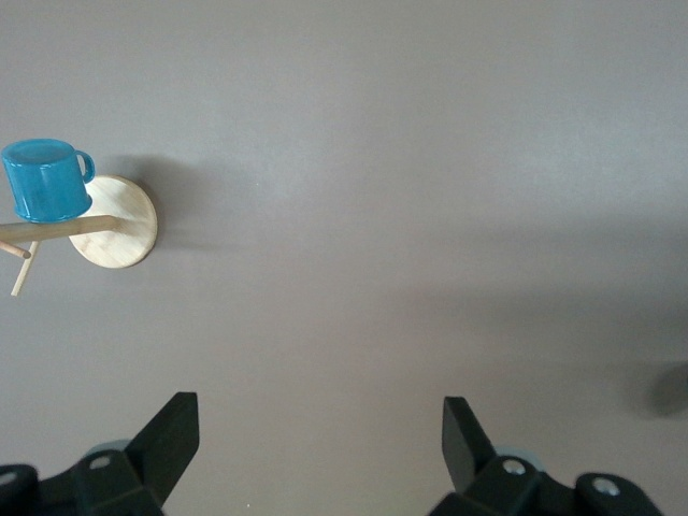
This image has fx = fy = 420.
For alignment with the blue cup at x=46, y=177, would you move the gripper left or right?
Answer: left
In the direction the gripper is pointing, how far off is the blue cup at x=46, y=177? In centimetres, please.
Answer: 28.0 centimetres
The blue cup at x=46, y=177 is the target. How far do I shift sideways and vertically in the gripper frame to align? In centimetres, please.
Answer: left: 30.5 centimetres, then up: 12.7 centimetres
